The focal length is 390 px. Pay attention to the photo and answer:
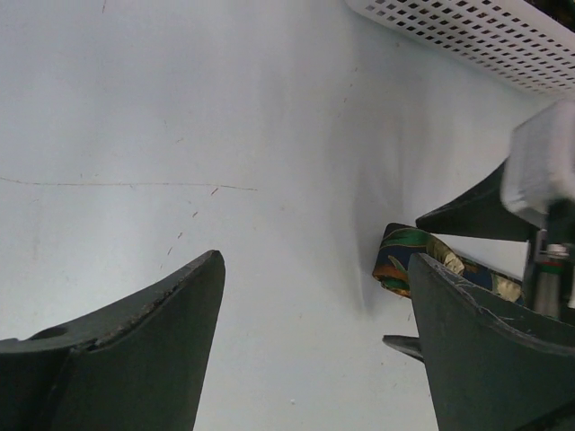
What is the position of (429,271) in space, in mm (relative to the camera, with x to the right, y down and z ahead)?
(45, 18, 120)

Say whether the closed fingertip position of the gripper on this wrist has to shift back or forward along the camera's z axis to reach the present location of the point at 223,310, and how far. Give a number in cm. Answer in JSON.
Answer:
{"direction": "forward", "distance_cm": 9.0}

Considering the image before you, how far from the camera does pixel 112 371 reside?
7.3 cm

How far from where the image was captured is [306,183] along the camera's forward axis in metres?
0.276

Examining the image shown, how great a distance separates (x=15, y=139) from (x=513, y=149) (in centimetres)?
23.8

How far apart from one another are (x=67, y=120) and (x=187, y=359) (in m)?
0.171

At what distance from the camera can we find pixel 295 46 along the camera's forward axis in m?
0.289

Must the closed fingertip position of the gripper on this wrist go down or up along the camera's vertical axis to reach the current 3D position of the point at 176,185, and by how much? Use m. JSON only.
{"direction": "up", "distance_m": 0.036}

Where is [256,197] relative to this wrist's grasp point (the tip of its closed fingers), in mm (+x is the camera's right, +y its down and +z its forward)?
(-30, -30, 110)

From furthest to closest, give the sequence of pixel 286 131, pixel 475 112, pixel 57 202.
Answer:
pixel 475 112 > pixel 286 131 > pixel 57 202

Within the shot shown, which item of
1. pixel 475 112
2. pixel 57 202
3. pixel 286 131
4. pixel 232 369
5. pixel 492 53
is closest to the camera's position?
pixel 57 202

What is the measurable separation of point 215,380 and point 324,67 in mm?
233

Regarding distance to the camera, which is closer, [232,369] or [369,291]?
[232,369]

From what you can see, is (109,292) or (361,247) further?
(361,247)

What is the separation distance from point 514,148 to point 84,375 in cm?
15.1

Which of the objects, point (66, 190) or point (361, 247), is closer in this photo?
point (66, 190)

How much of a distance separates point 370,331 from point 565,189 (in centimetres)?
19.2

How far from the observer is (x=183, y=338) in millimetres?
108

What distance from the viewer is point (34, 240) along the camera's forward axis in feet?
0.680

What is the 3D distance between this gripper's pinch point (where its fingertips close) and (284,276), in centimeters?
11.3

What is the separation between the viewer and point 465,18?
275 millimetres

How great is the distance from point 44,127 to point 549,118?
239 millimetres

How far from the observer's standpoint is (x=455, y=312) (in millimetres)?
96

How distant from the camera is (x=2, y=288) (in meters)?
0.199

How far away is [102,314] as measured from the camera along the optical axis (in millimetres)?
91

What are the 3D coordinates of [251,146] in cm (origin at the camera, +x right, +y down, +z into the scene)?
(-2.4, -4.6, 26.3)

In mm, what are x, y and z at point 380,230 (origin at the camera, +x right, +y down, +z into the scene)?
(73, 12, 295)
